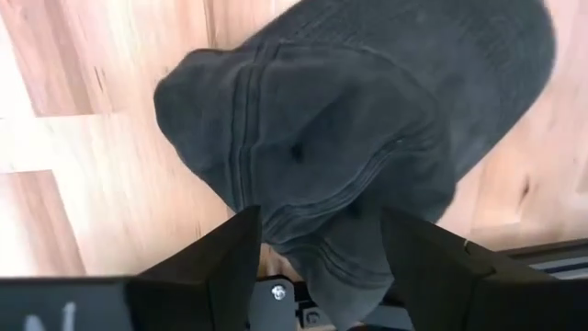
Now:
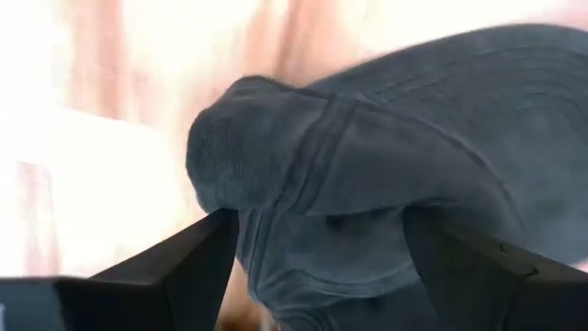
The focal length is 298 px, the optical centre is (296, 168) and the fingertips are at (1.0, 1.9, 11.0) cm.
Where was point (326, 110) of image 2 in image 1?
[256, 56]
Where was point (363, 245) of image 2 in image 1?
[321, 164]
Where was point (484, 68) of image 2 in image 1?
out of view
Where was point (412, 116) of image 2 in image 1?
[324, 42]
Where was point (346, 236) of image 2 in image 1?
[309, 163]
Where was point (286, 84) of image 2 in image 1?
[221, 49]
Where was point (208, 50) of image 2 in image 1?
[149, 36]
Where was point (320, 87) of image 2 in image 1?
[249, 43]
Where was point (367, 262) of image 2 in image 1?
[328, 176]
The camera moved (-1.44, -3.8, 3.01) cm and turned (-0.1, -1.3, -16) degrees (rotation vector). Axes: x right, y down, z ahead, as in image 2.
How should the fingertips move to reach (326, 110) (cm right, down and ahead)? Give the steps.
Match in image 1: (256, 56)
Lens distortion: small
Without the rotation = (256, 56) rotated by (0.1, 1.3, 16) degrees = (295, 50)
Parallax in y = 50 - 110 = -60 px
Pixels from centre = 50 - 168 = -118 px
Depth = (focal length * move down - pixels from centre * move ahead) / parallax = (298 * (-3.8) - (-118) * 3.01) / (-60) = (-1132.4 - (-355.18)) / (-60) = -777.22 / (-60) = 13.0 cm
Right of the camera = (x - centre x) * depth / focal length = (326 - 296) * 13.0 / 298 = 1.3 cm
Down from the camera = (y - centre y) * depth / focal length = (110 - 168) * 13.0 / 298 = -2.5 cm
From the fingertips = (right, down, depth) - fingertips = (1.3, -2.5, 13.0) - (1.0, 1.9, 11.0) = (0.3, -4.4, 2.0) cm
Is that point where the fingertips would close? no
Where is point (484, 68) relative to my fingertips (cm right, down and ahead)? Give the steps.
Match in image 1: out of view, so can't triangulate
Depth by eye ~ 13.4 cm
Right of the camera = (x - centre x) * depth / focal length = (484 - 296) * 13.4 / 298 = 8.5 cm
Down from the camera = (y - centre y) * depth / focal length = (68 - 168) * 13.4 / 298 = -4.5 cm
From the fingertips = (right, down, depth) - fingertips = (8.5, -4.5, 13.4) - (1.0, 1.9, 11.0) = (7.5, -6.4, 2.4) cm
Is that point where the fingertips would close? no
